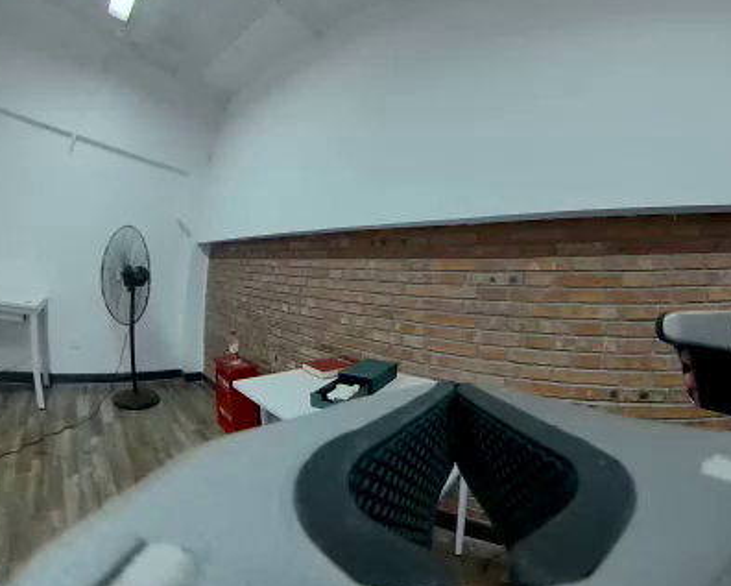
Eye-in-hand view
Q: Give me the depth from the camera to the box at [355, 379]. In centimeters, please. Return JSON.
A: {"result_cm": 106.2}
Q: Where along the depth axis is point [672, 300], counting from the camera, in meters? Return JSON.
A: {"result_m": 0.569}
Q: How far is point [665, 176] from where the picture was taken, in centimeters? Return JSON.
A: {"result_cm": 48.5}
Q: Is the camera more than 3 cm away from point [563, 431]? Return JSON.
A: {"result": true}
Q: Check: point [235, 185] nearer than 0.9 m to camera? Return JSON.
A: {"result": false}
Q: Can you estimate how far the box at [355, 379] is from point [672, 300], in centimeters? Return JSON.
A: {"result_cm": 117.3}
